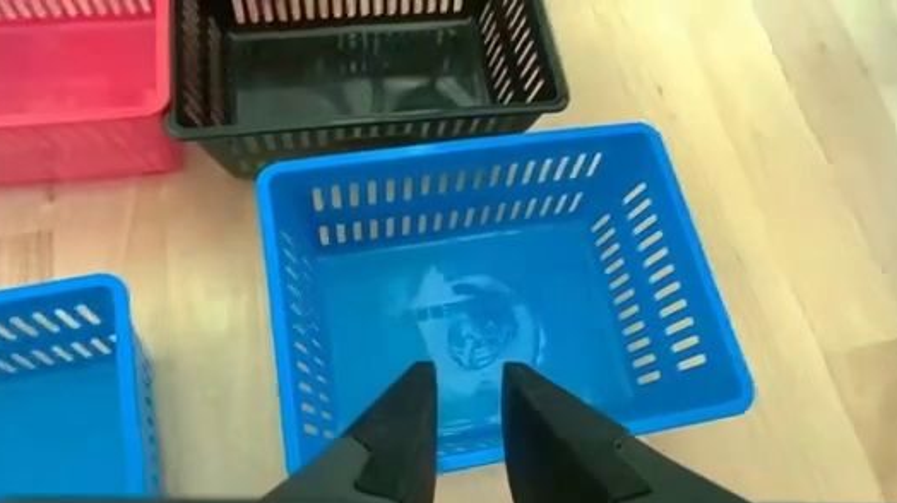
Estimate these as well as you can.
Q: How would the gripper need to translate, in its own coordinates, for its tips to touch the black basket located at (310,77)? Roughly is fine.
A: left: 63 mm, up: 67 mm and forward: 197 mm
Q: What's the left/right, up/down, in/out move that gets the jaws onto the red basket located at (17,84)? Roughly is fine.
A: left: 198 mm, up: 64 mm and forward: 182 mm
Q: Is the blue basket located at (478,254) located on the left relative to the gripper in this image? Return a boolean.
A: false
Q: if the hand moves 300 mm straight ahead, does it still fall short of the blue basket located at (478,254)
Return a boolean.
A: false
